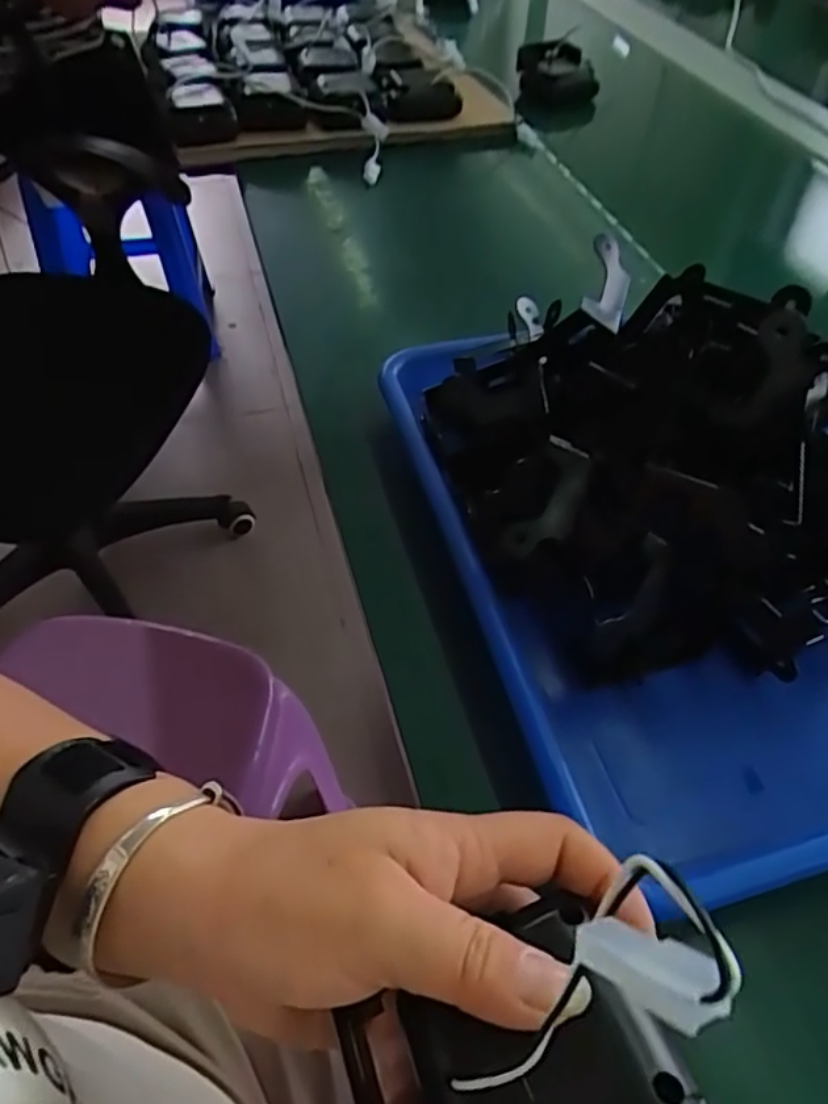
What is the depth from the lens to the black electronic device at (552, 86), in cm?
79.6
